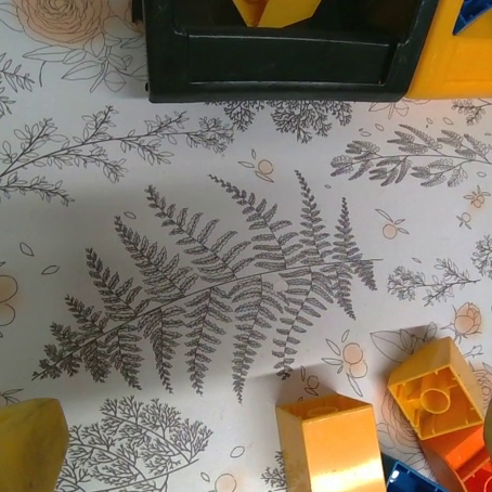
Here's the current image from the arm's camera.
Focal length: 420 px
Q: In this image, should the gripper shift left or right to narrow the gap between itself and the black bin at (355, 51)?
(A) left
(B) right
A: B
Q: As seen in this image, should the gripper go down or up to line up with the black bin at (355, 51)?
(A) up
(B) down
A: A
